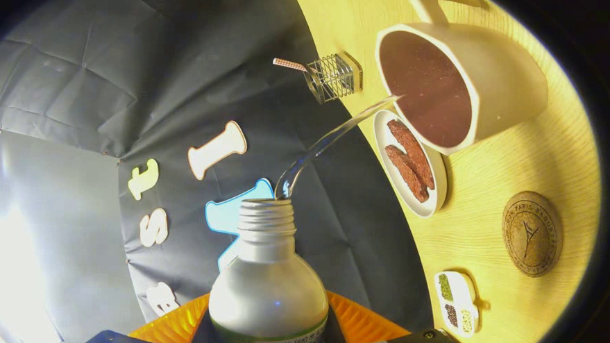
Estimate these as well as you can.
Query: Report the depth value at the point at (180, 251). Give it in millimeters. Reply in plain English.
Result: The point at (180, 251) is at a depth of 726 mm.
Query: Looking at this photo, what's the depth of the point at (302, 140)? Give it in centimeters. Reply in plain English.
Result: Relative to the camera, the point at (302, 140) sits at a depth of 71.5 cm.
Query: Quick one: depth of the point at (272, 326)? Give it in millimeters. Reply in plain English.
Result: The distance between the lens and the point at (272, 326) is 74 mm.
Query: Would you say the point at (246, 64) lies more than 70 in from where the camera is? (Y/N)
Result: N
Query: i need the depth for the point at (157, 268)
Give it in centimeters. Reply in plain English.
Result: In this image, the depth of the point at (157, 268) is roughly 74.6 cm.
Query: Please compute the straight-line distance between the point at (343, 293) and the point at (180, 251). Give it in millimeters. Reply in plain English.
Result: The segment joining the point at (343, 293) and the point at (180, 251) has a length of 623 mm.
